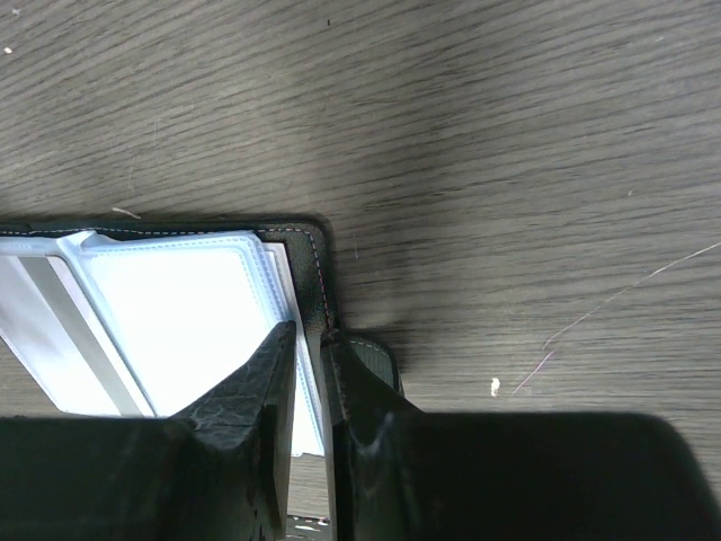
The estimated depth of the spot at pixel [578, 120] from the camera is 10.0 centimeters.
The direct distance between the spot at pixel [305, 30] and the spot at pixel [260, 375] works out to 7.2 centimeters.
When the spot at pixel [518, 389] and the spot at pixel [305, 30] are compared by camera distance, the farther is the spot at pixel [518, 389].
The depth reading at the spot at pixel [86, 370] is 18.8 centimeters.
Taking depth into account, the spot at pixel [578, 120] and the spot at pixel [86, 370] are 19.1 centimeters apart.
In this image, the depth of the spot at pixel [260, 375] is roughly 9.8 centimeters.
